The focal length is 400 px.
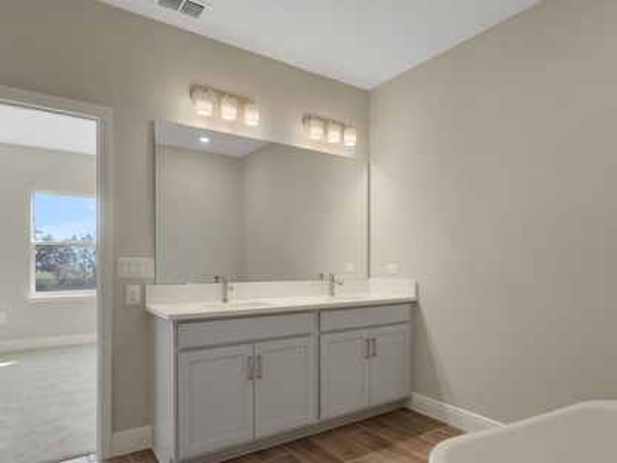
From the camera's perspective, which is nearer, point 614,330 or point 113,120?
point 614,330

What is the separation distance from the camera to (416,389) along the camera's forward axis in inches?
117

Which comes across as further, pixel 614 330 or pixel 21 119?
pixel 21 119

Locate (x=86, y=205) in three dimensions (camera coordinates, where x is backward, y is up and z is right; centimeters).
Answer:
(-618, 36, -329)

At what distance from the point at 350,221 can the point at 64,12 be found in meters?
2.31

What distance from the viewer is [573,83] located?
2154 mm

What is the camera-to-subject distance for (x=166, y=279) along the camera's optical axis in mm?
2582

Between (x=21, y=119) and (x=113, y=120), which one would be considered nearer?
(x=113, y=120)

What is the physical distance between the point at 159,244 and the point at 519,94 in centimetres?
242

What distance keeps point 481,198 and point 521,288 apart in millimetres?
645

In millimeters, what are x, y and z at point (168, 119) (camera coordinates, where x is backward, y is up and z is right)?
(-2680, 712, -896)

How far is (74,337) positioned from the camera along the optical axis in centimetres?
579

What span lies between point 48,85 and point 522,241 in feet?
9.38

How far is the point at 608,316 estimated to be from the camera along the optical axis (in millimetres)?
1932

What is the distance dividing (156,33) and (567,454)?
3203 millimetres

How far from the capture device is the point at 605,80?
6.60 ft

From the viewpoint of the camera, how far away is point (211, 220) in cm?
279

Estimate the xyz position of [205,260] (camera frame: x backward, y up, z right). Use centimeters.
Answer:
(-274, -21, -69)

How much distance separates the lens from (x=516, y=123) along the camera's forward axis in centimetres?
242

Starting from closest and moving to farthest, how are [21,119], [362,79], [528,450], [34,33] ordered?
[528,450], [34,33], [362,79], [21,119]

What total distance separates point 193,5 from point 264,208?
1328mm

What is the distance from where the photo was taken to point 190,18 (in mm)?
2644

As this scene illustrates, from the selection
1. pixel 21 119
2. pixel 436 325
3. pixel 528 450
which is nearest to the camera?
pixel 528 450
